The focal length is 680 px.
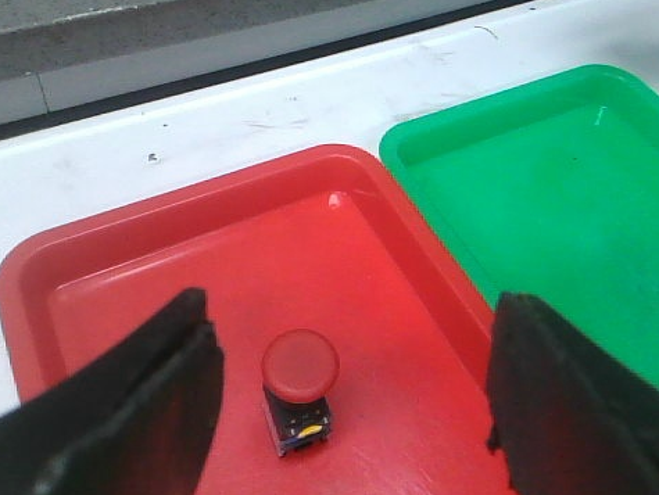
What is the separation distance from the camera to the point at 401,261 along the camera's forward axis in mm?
470

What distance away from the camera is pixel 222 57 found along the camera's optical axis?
1.871 feet

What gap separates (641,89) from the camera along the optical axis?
22.50 inches

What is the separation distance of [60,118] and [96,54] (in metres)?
0.073

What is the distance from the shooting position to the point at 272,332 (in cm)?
44.0

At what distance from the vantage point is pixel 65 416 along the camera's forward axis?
79 millimetres

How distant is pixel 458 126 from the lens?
534 millimetres

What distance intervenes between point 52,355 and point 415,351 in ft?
0.707

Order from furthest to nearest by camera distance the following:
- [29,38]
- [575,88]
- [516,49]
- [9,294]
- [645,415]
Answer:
[516,49] → [575,88] → [29,38] → [9,294] → [645,415]

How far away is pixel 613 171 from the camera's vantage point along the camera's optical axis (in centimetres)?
54.3

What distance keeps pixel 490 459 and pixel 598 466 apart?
0.336 m

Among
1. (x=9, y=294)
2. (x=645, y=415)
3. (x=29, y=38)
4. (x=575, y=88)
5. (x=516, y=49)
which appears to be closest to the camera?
(x=645, y=415)

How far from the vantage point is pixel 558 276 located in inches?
18.80

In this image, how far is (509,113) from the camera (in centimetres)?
55.2

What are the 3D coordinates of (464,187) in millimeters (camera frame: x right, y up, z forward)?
(105, 46, 523)

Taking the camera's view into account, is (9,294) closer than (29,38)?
Yes

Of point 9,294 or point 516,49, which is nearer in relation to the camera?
point 9,294

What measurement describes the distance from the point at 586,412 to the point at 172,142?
48.9 centimetres

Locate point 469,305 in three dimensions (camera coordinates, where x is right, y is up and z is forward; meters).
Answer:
(0.087, -0.036, 0.425)

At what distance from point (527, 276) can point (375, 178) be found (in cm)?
12.8

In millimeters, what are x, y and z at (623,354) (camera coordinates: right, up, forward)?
(191, -69, 445)

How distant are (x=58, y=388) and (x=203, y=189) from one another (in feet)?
1.287

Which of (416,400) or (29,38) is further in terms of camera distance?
(29,38)
